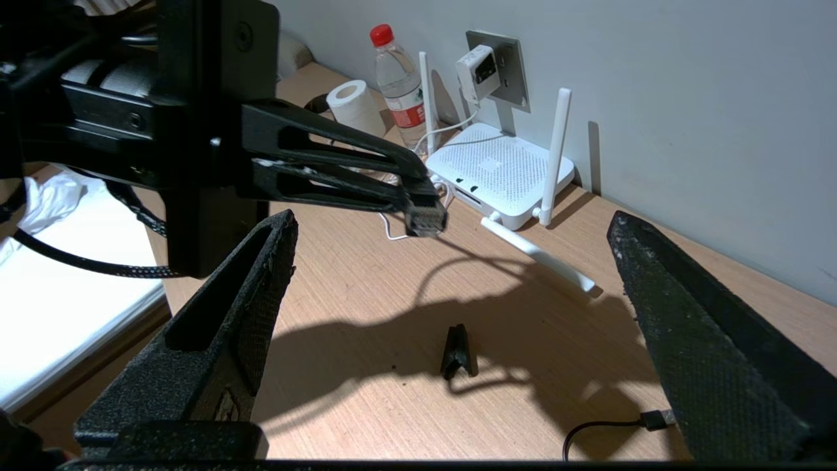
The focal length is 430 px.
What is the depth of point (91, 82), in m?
0.153
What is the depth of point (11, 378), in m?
0.925
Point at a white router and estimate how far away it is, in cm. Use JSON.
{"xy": [498, 171], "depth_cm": 56.7}
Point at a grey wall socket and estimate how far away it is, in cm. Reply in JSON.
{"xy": [509, 74], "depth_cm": 54.4}
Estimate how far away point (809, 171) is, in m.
0.336
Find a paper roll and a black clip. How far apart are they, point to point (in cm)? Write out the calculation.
Paper roll: at (354, 104), depth: about 75.9 cm
Black clip: at (457, 354), depth: about 44.2 cm
Offset across the image: about 39.3 cm
Depth offset = 75.9 - 44.2 = 31.7 cm
Total distance = sqrt(offset across the image^2 + depth offset^2) = sqrt(39.3^2 + 31.7^2) = 50.5 cm
